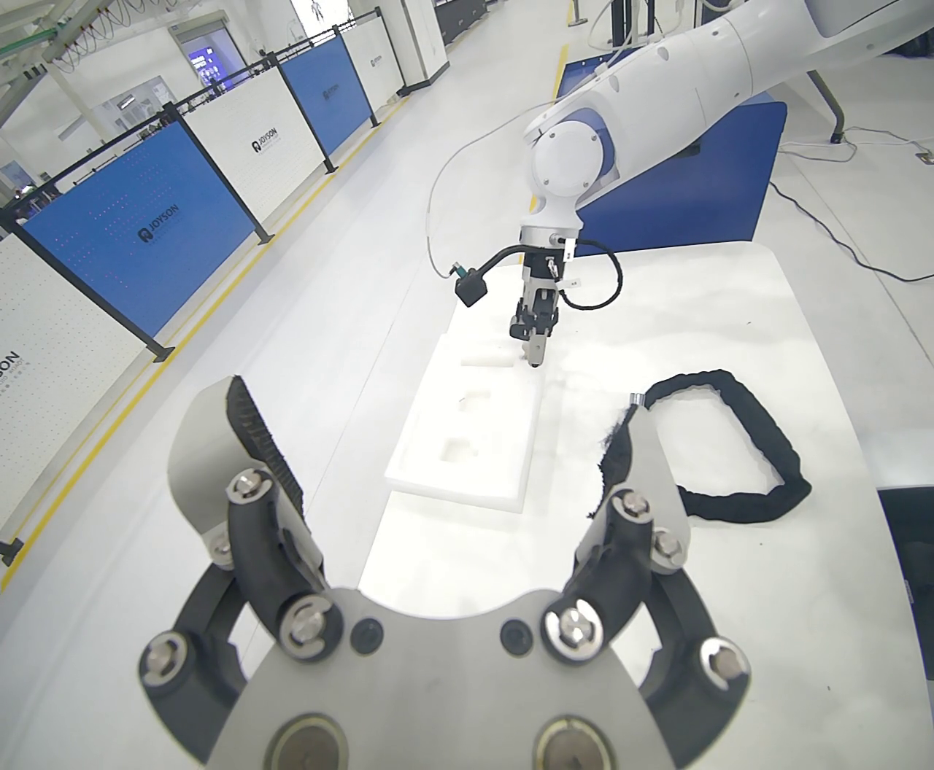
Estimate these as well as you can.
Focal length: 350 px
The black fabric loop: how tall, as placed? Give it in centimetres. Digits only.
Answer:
2.3
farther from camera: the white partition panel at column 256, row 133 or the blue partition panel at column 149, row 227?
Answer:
white partition panel
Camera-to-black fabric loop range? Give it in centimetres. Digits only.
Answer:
37.7
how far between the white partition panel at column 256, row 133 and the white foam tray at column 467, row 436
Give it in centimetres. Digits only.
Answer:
402.9
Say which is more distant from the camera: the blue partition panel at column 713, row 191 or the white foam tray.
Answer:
blue partition panel
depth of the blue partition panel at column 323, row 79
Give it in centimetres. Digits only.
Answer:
380.8
